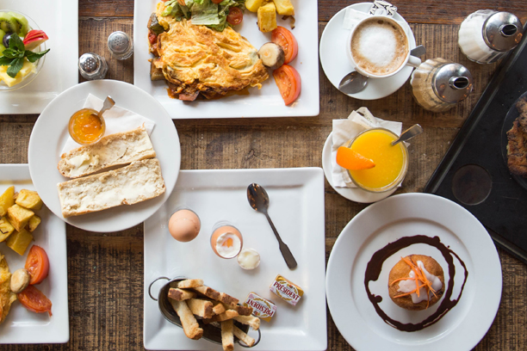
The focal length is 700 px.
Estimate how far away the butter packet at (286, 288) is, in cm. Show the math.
Edges: (273, 281), (300, 298)
Real span ≈ 4.5 cm
Span in pixels = sqrt((300 - 273)^2 + (298 - 281)^2) = 32 px
Distance = focal length * real span / span in pixels = 700 * 4.5 / 32 = 98.4 cm
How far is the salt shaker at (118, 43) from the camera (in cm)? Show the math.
Edges: (120, 30), (120, 60)
Real span ≈ 4.1 cm
Span in pixels = 60 - 30 = 30 px
Distance = focal length * real span / span in pixels = 700 * 4.1 / 30 = 95.7 cm
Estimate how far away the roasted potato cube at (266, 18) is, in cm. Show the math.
Edges: (267, 2), (269, 32)
Real span ≈ 4.2 cm
Span in pixels = sqrt((269 - 267)^2 + (32 - 2)^2) = 30 px
Distance = focal length * real span / span in pixels = 700 * 4.2 / 30 = 98.0 cm
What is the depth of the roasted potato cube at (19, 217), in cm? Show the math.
Edges: (30, 209), (15, 229)
Real span ≈ 3.5 cm
Span in pixels = sqrt((30 - 15)^2 + (229 - 209)^2) = 25 px
Distance = focal length * real span / span in pixels = 700 * 3.5 / 25 = 98.0 cm
